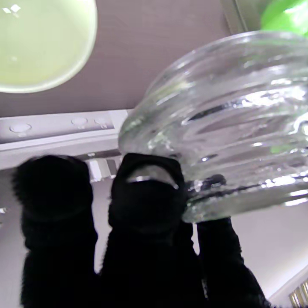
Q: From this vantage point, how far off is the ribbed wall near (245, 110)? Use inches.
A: about 3.0 inches
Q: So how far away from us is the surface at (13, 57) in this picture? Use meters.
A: about 0.184 meters
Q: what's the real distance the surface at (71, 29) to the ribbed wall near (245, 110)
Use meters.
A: about 0.163 meters
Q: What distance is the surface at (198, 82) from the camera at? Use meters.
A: about 0.075 meters
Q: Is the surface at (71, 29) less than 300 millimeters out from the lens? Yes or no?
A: yes
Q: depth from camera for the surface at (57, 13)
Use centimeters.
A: about 18.3 centimeters
